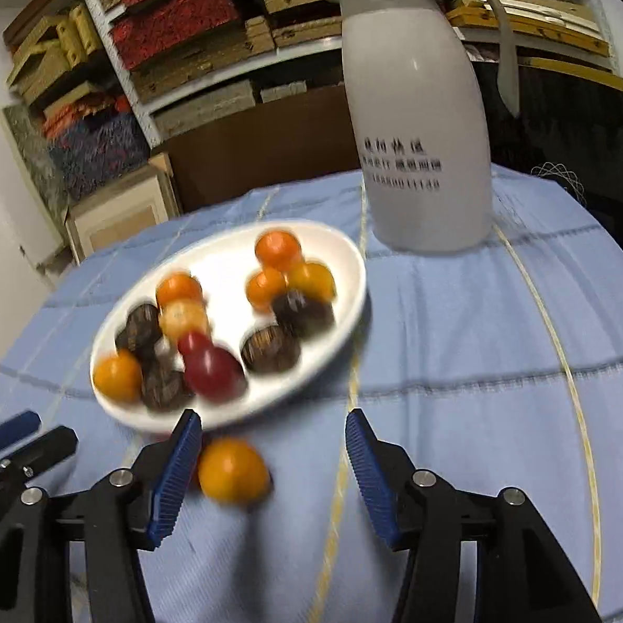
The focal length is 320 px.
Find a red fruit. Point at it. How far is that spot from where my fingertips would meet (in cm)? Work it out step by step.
Where the fingertips would meet: at (277, 423), depth: about 12.9 cm
Red fruit: at (215, 375), depth: about 19.7 cm
Forward = object depth - fingertip depth = 19.7 - 12.9 = 6.8 cm
Right of the fingertips: about -3.8 cm
Down from the fingertips: about -1.1 cm
Distance = sqrt(forward^2 + right^2 + down^2) = sqrt(6.8^2 + (-3.8)^2 + (-1.1)^2) = 7.9 cm
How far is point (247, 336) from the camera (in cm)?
22.8
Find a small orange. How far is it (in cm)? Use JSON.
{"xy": [116, 375], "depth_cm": 21.2}
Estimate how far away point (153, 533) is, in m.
0.062
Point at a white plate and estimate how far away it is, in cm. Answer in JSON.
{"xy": [221, 262], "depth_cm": 35.9}
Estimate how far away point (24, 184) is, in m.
1.032
